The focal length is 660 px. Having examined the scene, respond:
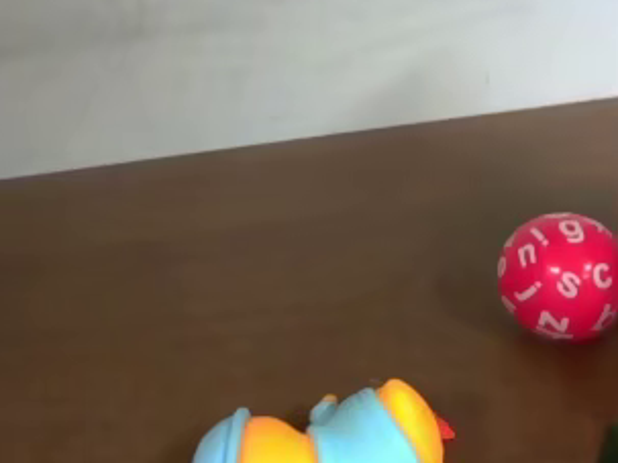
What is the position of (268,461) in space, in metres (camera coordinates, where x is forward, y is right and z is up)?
(0.249, -0.015, -0.087)

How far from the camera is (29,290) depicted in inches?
18.36

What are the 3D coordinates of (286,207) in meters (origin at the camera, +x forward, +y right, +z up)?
(0.521, -0.018, 0.019)

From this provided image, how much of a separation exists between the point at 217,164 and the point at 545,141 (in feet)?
0.94

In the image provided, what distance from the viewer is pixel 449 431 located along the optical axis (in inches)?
11.95

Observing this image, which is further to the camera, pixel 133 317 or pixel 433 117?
pixel 433 117

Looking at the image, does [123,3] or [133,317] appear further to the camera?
[123,3]

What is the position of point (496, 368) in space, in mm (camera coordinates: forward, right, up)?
(339, 95, -69)

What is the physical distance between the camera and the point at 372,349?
0.36 m

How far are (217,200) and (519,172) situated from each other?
24.0cm

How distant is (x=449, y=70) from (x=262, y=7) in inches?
7.00

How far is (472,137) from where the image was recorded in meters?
0.58

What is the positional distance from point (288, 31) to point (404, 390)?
39.8 cm

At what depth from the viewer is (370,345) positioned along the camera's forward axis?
36.7 centimetres

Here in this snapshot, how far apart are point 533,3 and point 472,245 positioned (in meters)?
0.26

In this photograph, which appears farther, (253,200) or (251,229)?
(253,200)

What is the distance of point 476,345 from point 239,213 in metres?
0.23

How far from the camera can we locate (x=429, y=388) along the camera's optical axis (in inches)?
13.14

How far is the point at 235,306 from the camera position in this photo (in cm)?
41.7

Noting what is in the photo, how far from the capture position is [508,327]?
365 millimetres

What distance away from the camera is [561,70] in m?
0.60

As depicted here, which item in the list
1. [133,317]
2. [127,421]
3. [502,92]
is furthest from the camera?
[502,92]

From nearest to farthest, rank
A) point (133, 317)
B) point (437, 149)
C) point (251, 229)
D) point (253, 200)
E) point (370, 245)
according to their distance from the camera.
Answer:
1. point (133, 317)
2. point (370, 245)
3. point (251, 229)
4. point (253, 200)
5. point (437, 149)
